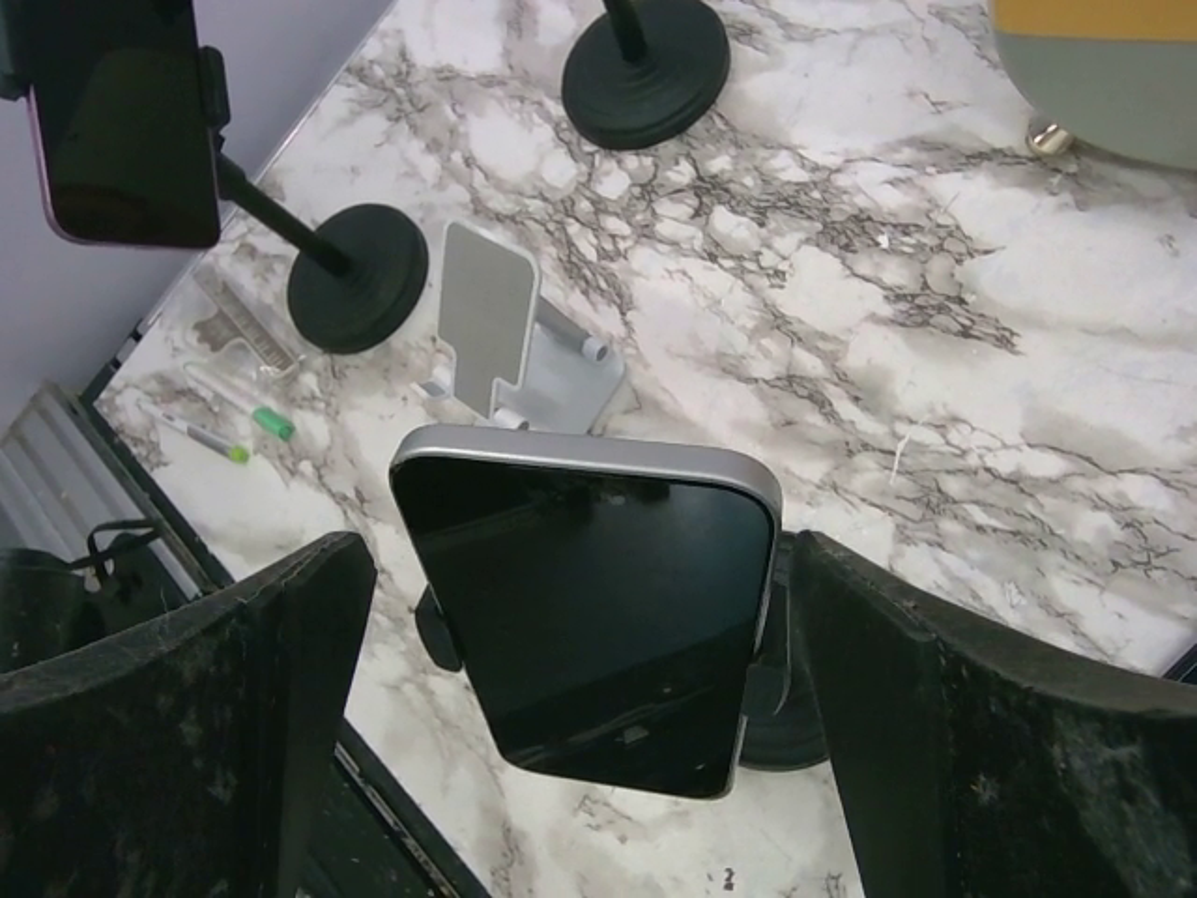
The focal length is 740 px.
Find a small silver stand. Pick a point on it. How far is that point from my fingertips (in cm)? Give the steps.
Where the fingertips would meet: pixel (575, 550), depth ≈ 14.9 cm
Small silver stand: pixel (520, 347), depth ≈ 34.3 cm
Ahead = object depth - fingertip depth = 34.3 - 14.9 = 19.4 cm
Right of the fingertips ≈ -3.3 cm
Down from the fingertips ≈ -7.0 cm
Total distance = sqrt(ahead^2 + right^2 + down^2) = sqrt(19.4^2 + (-3.3)^2 + (-7.0)^2) = 20.9 cm
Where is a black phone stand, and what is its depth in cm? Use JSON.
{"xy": [646, 70], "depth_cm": 45.9}
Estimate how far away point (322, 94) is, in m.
0.614
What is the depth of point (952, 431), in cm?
35.4
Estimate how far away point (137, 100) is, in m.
0.321
